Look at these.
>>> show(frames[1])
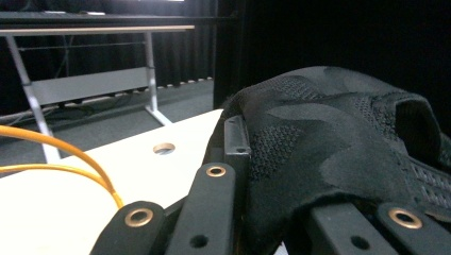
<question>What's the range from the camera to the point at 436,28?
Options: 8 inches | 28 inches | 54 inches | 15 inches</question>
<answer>28 inches</answer>
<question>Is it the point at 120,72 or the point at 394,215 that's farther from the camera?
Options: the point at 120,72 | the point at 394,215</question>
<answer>the point at 120,72</answer>
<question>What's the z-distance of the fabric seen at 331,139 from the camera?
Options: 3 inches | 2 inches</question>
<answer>3 inches</answer>
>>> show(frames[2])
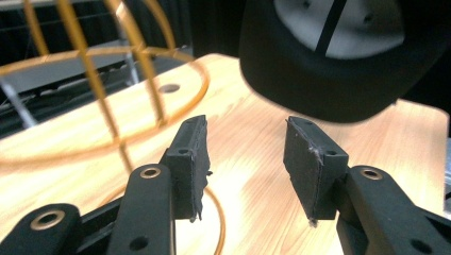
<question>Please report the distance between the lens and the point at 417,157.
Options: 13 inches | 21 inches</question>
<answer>13 inches</answer>
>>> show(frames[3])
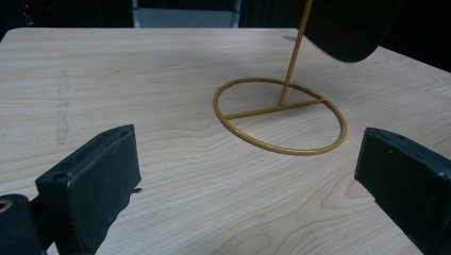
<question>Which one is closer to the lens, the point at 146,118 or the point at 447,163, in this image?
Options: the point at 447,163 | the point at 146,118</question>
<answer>the point at 447,163</answer>
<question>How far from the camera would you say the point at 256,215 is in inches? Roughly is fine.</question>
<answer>6 inches</answer>
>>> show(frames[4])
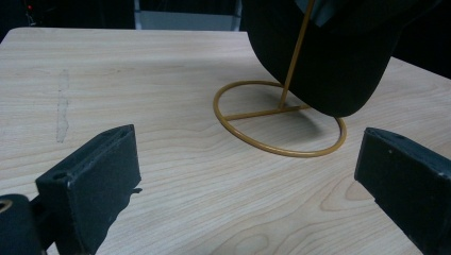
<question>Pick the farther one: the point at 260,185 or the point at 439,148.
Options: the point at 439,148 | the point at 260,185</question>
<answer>the point at 439,148</answer>
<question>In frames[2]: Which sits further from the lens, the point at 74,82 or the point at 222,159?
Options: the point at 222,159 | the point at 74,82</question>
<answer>the point at 74,82</answer>
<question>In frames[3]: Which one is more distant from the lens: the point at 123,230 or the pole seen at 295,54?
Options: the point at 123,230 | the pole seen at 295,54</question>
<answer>the pole seen at 295,54</answer>
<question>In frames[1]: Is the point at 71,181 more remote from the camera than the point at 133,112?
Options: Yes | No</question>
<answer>No</answer>
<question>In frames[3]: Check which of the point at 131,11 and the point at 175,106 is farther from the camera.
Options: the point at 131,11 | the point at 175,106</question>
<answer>the point at 131,11</answer>
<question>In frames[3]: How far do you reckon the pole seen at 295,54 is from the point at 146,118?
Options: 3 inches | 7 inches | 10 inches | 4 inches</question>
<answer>7 inches</answer>
